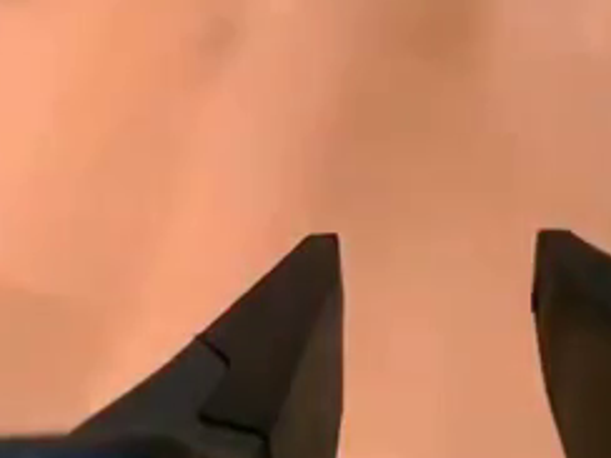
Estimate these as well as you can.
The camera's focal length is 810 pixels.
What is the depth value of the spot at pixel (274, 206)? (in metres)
about 0.282 metres
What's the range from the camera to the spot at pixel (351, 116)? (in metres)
about 0.304 metres
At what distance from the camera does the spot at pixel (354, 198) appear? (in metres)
about 0.286 metres
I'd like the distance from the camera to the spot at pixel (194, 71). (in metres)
about 0.306 metres
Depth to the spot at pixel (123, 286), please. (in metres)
about 0.261 metres
